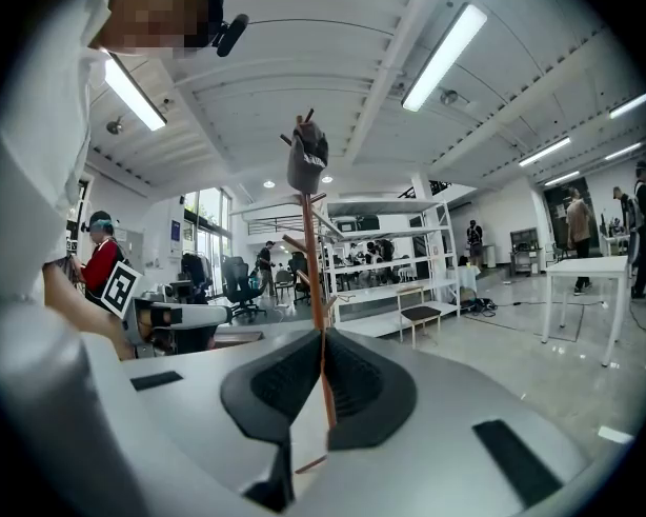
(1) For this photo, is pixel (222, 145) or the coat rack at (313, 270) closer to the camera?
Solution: The coat rack at (313, 270) sits closer.
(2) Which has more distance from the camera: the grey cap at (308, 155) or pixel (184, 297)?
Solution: Pixel (184, 297) is further away.
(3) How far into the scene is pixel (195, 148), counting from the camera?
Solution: I'd say 5.5 feet.
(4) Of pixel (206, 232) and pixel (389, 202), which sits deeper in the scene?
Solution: I'd go with pixel (206, 232).
